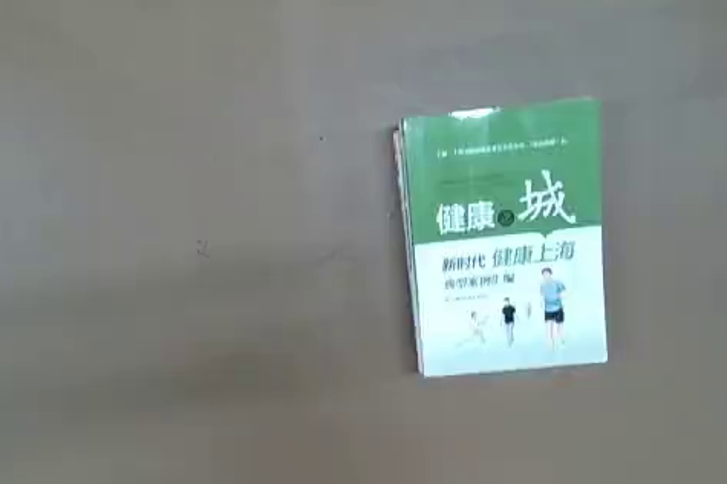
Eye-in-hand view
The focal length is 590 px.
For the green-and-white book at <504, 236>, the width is 0.180 meters.
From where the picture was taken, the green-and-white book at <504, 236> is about 0.537 meters away.
